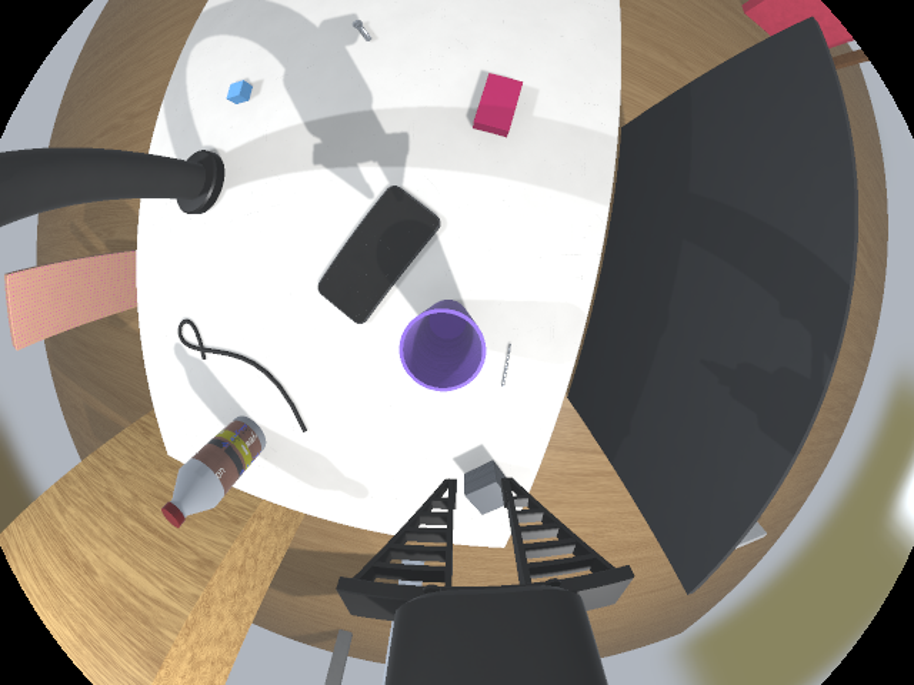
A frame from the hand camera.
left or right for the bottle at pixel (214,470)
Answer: Left
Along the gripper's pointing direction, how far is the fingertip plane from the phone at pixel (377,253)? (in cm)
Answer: ~21.2 centimetres
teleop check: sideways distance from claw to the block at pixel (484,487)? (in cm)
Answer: 2.3 centimetres right
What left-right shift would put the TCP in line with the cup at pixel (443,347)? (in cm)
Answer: 2.5 centimetres left
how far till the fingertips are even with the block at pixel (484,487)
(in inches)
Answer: ~7.0 inches
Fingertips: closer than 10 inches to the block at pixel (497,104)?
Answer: Nope
